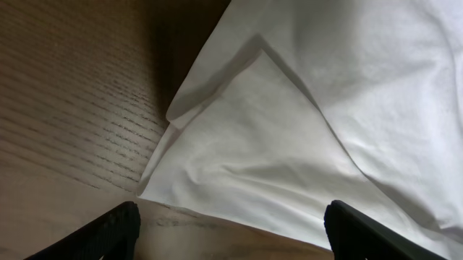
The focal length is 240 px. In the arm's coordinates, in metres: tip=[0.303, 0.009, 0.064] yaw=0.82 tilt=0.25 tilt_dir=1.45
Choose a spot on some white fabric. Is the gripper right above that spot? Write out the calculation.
White fabric: at (314, 113)
Where the gripper would land: (210, 145)
Gap right in the picture ≈ 0.076 m
Gap up in the picture ≈ 0.021 m
Picture right, in the arm's axes = (cos(yaw), sin(yaw)) = (cos(0.82), sin(0.82)) = (0.682, 0.731)
Picture up, in the arm's axes = (-sin(yaw), cos(yaw)) = (-0.731, 0.682)
Move = gap right × picture right + gap up × picture up = 0.076 × (0.682, 0.731) + 0.021 × (-0.731, 0.682) = (0.036, 0.070) m
New position = tip + move = (0.303, 0.009) + (0.036, 0.070) = (0.339, 0.079) m
Length of the move = √(0.036² + 0.070²) = 0.079 m
Lined up (within 0.02 m)? 0.079 ≥ 0.02, so no
